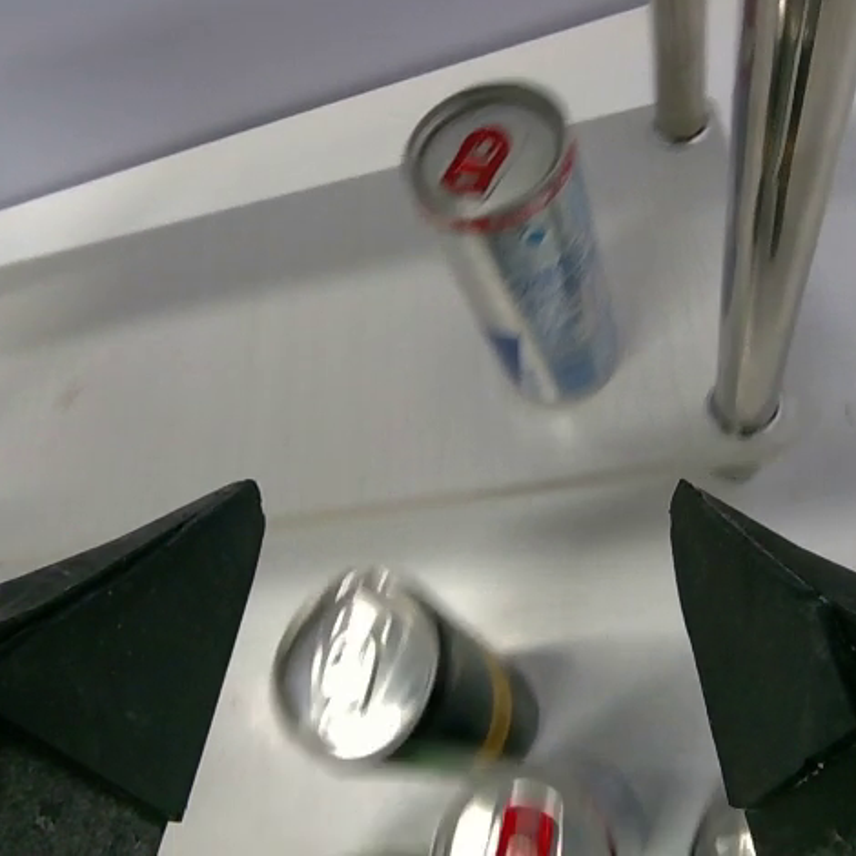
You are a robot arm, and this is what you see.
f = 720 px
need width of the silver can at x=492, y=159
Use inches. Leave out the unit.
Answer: 1.9
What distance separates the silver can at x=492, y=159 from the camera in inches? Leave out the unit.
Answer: 8.3
